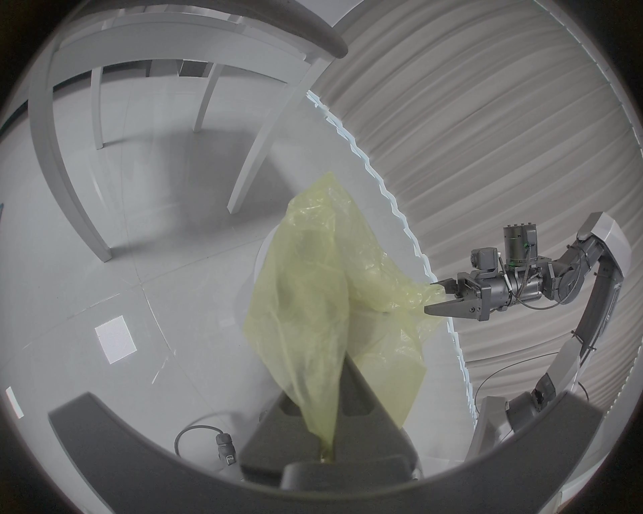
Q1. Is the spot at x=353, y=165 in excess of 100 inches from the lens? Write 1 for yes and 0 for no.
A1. 0

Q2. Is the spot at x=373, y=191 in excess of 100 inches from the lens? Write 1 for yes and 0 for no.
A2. 0

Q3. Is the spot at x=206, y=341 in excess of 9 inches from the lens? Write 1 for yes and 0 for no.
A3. 1

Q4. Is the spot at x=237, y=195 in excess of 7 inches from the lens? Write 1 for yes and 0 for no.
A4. 1

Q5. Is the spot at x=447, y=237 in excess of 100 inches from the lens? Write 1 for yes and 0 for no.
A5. 0

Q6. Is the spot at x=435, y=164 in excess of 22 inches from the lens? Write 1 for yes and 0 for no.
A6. 1

